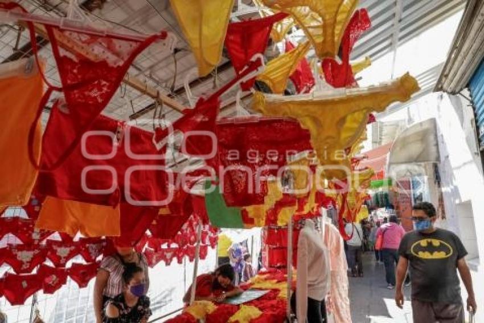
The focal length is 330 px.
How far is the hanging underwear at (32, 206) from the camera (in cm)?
343.8
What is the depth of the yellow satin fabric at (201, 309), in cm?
366.8
